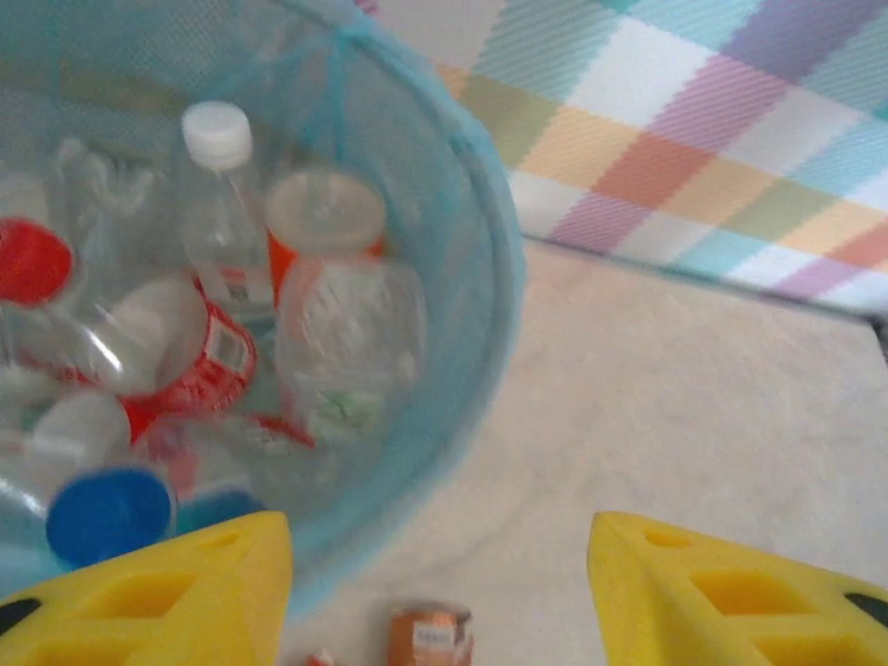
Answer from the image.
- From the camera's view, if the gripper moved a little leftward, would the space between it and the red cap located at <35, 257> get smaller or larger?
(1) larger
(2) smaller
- (2) smaller
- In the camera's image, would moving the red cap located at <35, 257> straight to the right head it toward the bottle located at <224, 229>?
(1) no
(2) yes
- (2) yes
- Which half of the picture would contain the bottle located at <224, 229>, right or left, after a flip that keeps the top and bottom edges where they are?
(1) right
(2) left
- (1) right
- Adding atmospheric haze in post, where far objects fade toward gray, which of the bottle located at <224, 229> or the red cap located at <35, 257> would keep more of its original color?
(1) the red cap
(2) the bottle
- (1) the red cap
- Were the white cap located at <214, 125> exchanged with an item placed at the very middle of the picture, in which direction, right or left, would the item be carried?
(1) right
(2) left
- (2) left
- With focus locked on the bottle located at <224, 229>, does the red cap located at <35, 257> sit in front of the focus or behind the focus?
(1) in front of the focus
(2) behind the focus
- (1) in front of the focus
